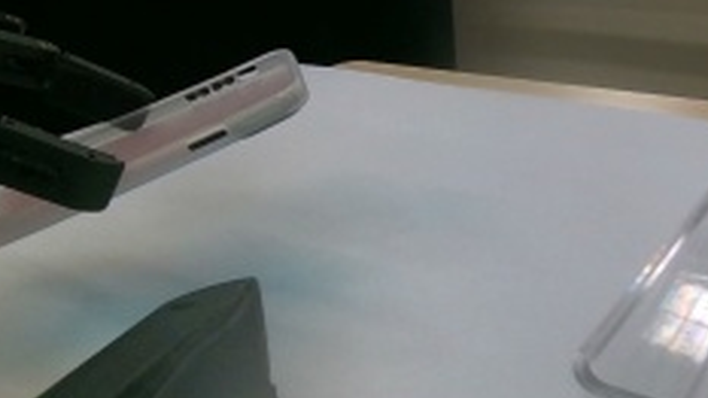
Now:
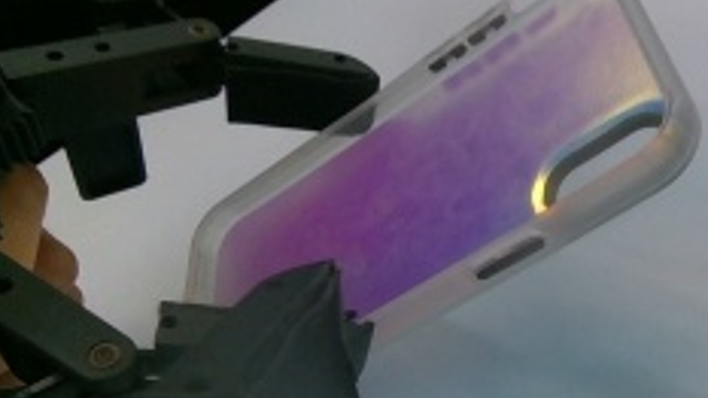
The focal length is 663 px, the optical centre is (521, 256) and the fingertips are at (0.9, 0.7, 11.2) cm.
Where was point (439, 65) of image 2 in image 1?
[192, 97]
